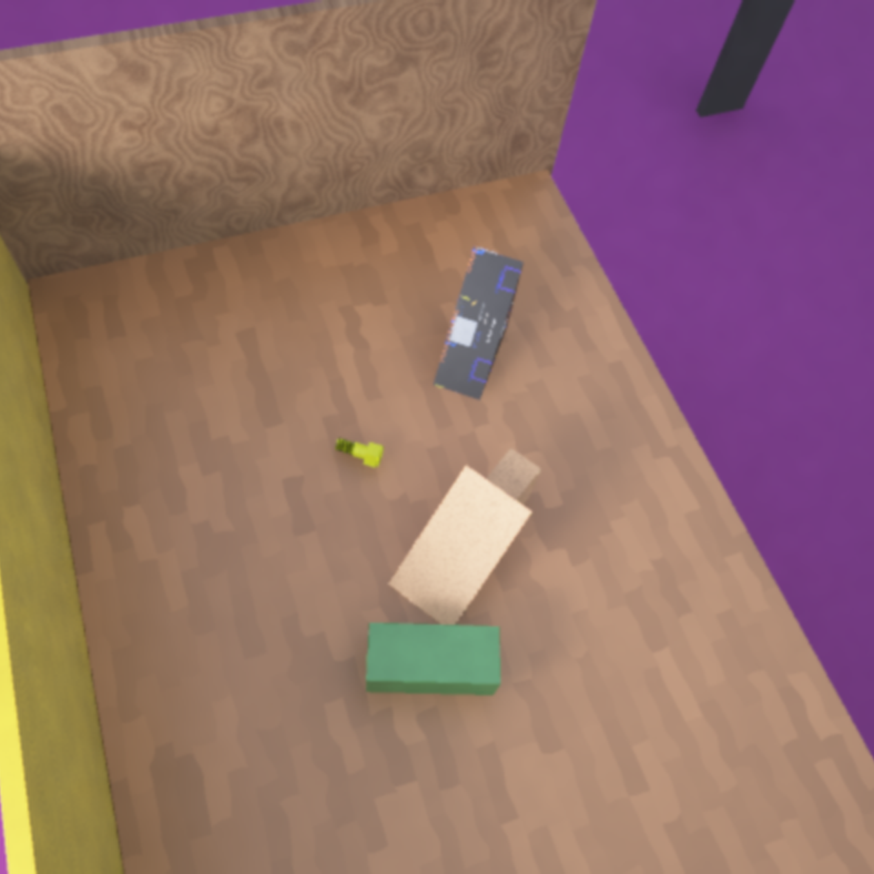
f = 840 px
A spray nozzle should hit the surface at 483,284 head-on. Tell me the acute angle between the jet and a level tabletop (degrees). 44
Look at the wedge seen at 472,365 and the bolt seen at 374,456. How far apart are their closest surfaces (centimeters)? 14
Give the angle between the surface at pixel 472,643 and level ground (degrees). 0
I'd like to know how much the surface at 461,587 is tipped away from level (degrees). 35
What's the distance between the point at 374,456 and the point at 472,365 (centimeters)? 21
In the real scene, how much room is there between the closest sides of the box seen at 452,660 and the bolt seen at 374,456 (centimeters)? 24
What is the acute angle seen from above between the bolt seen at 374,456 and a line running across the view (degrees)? 17
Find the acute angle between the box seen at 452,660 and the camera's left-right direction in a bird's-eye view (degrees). 0
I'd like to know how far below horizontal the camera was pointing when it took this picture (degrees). 61
